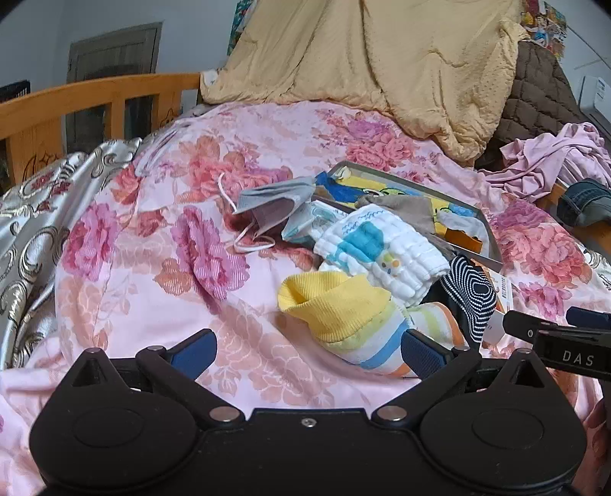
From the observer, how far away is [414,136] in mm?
853

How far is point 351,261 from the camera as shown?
29.2 centimetres

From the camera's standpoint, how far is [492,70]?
69.8 centimetres

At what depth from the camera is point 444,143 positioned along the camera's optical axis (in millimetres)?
818

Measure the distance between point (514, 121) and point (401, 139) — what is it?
1.475 ft

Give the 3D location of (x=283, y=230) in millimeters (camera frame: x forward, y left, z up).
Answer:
(309, 29, 36)

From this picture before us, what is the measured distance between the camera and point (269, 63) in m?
0.972

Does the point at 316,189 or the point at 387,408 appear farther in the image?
the point at 316,189

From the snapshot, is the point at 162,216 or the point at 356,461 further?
the point at 162,216

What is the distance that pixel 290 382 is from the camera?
0.206 metres

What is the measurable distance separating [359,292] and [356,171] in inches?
20.00

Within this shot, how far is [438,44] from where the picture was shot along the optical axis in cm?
88.4

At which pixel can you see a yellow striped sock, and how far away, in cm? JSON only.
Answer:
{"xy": [351, 321], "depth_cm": 20.2}

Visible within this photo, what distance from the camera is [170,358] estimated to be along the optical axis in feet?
0.307

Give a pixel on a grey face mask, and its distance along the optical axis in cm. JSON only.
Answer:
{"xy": [275, 202], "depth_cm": 30.5}

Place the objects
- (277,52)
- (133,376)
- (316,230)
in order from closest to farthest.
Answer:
(133,376) → (316,230) → (277,52)

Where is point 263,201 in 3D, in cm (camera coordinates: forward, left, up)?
(30.8, 5.1, 6.8)

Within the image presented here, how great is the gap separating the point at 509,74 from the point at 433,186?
617 millimetres

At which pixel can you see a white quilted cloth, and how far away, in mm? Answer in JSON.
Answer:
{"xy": [382, 248], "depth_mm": 277}

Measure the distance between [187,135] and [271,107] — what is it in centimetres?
49.2

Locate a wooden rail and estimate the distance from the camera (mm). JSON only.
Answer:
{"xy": [96, 95], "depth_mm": 362}
